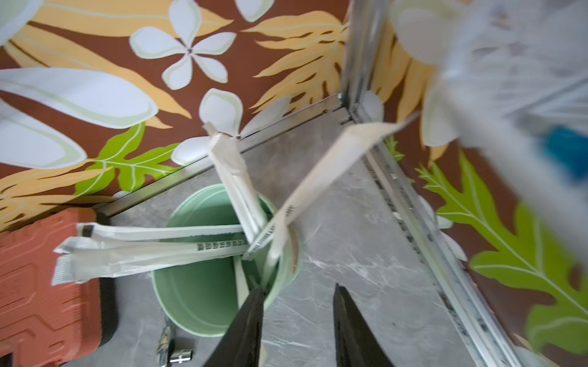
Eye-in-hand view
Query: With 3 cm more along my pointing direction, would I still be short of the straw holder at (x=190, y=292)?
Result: yes
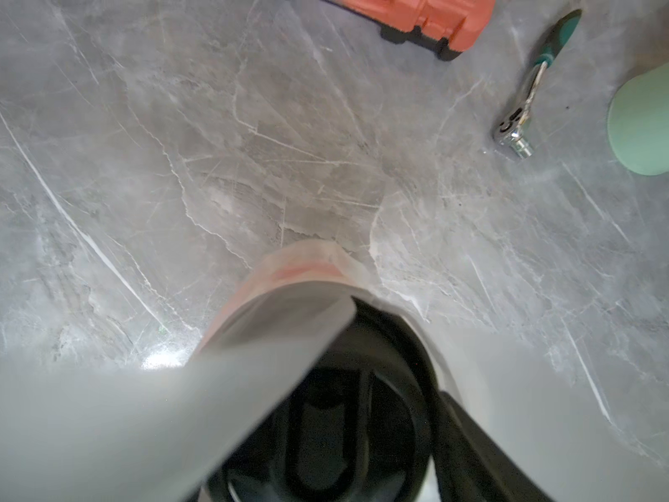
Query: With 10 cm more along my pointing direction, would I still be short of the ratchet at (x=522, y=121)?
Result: yes
